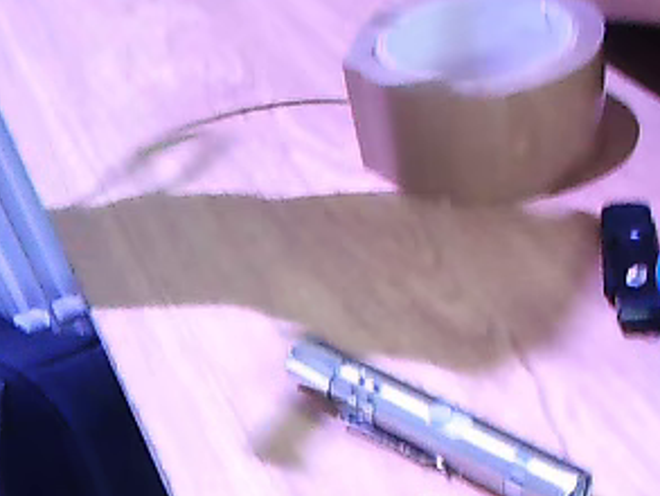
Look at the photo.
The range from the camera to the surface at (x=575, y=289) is 14.2in.
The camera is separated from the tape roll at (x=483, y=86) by 15.3in.
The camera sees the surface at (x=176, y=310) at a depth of 15.5in.
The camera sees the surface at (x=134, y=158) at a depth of 19.5in.
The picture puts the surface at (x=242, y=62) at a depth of 22.1in.
